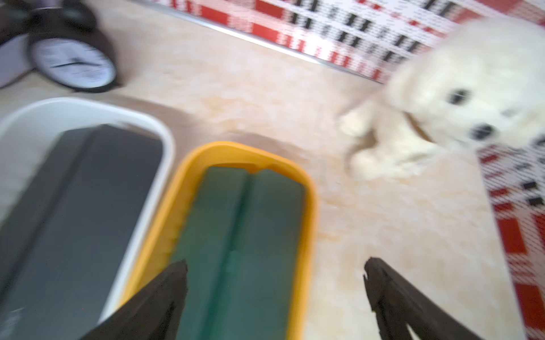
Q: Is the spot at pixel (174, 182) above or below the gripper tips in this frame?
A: Above
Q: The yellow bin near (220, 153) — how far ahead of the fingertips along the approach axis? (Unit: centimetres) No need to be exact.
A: 16 cm
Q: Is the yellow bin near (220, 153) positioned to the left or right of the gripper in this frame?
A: Left
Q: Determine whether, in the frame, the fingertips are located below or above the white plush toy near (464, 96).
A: Below
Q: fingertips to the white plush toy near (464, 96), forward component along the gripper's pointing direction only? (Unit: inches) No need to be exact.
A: 5 in
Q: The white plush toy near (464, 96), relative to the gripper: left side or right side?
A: Right
